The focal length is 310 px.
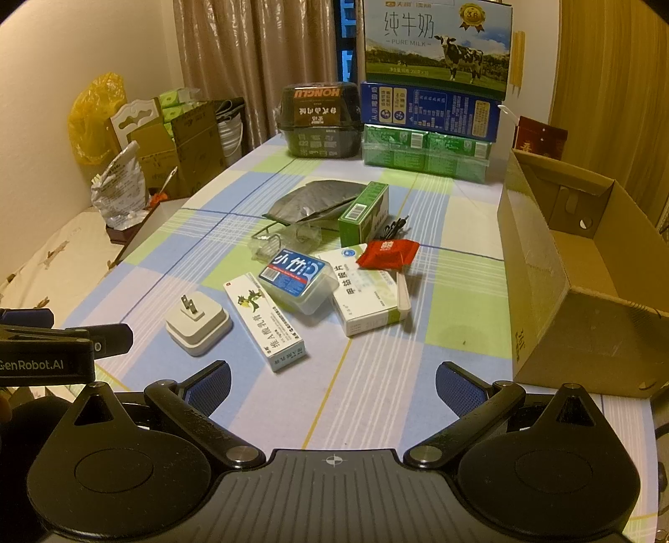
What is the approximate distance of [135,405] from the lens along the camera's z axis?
0.238 feet

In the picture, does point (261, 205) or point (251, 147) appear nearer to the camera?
point (261, 205)

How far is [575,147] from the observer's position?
22.71 inches

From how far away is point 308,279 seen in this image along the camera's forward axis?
32.2 centimetres

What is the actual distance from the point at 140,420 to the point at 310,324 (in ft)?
0.884

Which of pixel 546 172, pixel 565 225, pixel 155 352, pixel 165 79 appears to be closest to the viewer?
pixel 155 352

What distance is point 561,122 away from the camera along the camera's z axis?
551 mm

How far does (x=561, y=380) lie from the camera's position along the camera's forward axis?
243 mm

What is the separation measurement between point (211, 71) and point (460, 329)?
2007 mm

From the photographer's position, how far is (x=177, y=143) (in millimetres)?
1062

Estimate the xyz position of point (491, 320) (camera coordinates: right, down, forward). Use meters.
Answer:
(0.183, 0.036, 0.331)

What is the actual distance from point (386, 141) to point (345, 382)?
501 millimetres

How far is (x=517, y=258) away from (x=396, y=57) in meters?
0.428

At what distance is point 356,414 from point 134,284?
369 mm

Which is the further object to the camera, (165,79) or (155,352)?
(165,79)

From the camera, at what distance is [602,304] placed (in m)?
0.176

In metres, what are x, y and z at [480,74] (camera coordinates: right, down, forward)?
(0.264, -0.387, 0.422)

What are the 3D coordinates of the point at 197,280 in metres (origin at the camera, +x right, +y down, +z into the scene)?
(-0.187, -0.013, 0.406)

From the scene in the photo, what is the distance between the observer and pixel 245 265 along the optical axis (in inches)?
16.68

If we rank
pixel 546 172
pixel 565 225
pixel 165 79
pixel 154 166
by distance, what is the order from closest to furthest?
pixel 546 172 → pixel 565 225 → pixel 154 166 → pixel 165 79

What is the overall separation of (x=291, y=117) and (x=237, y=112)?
1091 millimetres

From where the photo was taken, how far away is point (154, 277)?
41.6cm
